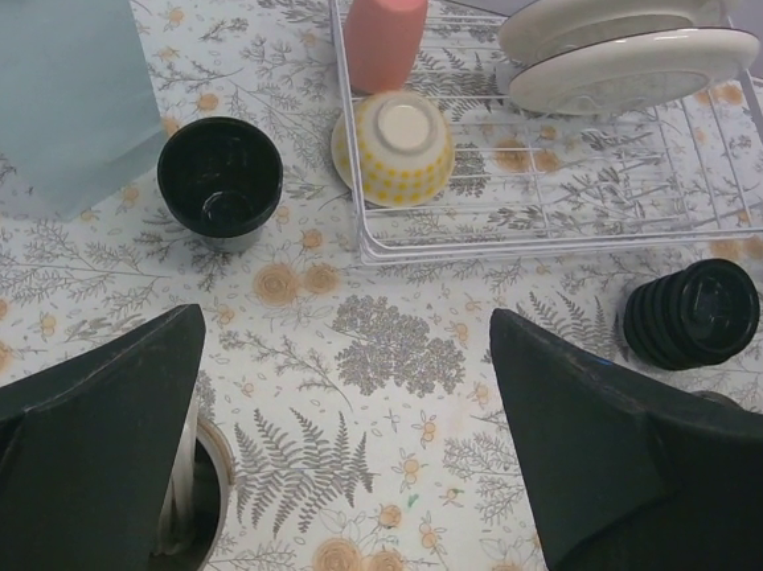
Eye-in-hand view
How far are you from the cup located at (220, 167)? Measure from the fingertips.
~12.5 inches
Where does the paper bag located at (40, 58) sit laterally compared with the fingertips?
7.0 inches to the left
What forward distance along the approach axis separates the fingertips from the paper bag located at (40, 58)?
~7.7 inches
